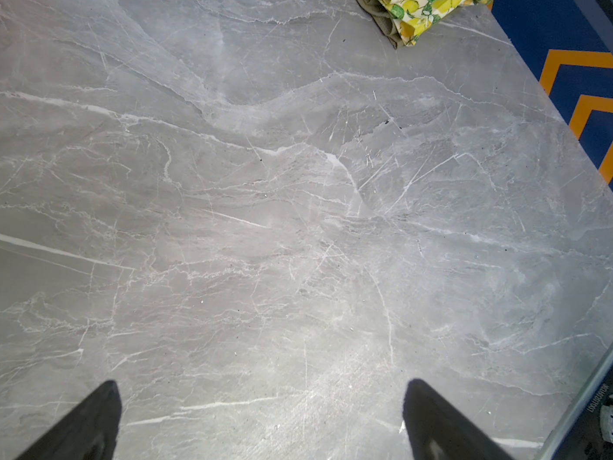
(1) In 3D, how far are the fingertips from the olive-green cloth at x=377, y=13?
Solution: The fingertips are 17.1 in from the olive-green cloth at x=377, y=13.
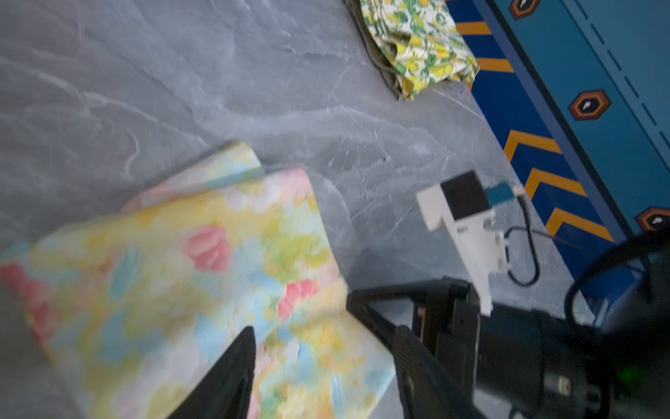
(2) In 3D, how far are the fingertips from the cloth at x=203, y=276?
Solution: The fingertips are 4.6 in from the cloth at x=203, y=276.
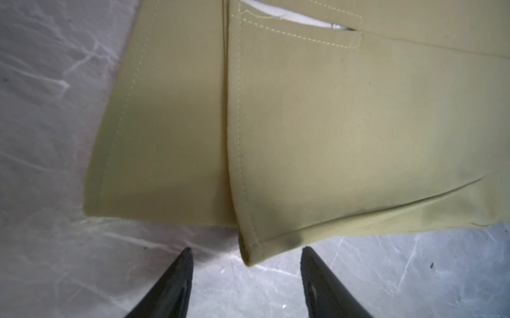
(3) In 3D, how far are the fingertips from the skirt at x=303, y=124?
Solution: The fingertips are 3.0 in from the skirt at x=303, y=124.
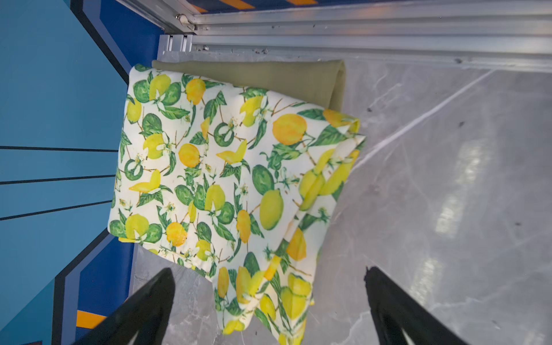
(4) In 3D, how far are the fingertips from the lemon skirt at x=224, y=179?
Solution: The fingertips are 3.6 in from the lemon skirt at x=224, y=179.
